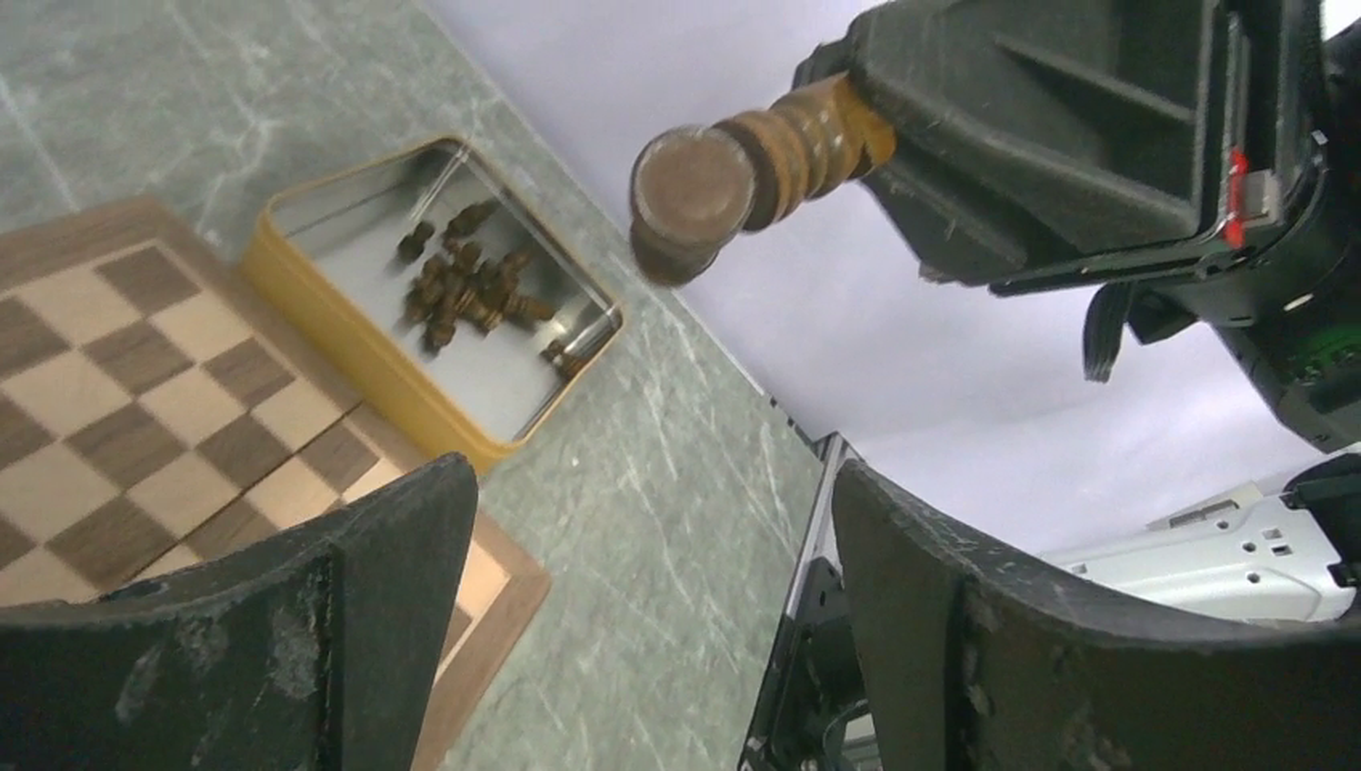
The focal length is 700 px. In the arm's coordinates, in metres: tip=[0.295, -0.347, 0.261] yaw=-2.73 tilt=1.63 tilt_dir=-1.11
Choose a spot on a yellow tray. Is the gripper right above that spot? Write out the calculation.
Yellow tray: pixel (337, 304)
Going straight down, the gripper lands at: (270, 740)
Error right in the picture ≈ -0.060 m, after correcting for the viewing angle (in raw pixels, the point is right of the landing spot)
Error up in the picture ≈ 0.184 m
Picture right, in the arm's axes = (cos(yaw), sin(yaw)) = (cos(-2.73), sin(-2.73)) = (-0.916, -0.400)
Picture up, in the arm's axes = (-sin(yaw), cos(yaw)) = (0.400, -0.916)
Move = error right · picture right + error up · picture up = -0.060 · (-0.916, -0.400) + 0.184 · (0.400, -0.916) = (0.129, -0.145) m
Target = tip + move = (0.295, -0.347) + (0.129, -0.145) = (0.424, -0.492) m
Distance to move = √(0.129² + (-0.145)²) = 0.194 m
Lined up (within 0.02 m)? 0.194 ≥ 0.02, so no
